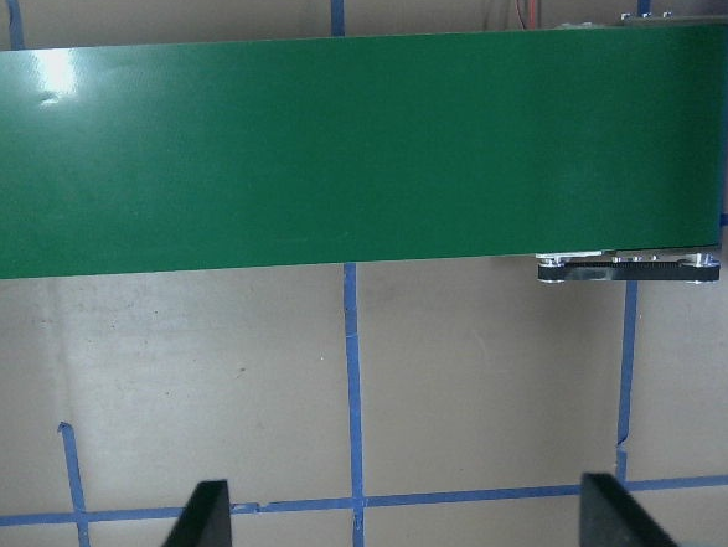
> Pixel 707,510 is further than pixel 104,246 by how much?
Close to 0.134 m.
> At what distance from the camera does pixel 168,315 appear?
It's about 0.477 m away.
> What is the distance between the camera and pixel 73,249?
The depth is 0.398 m.
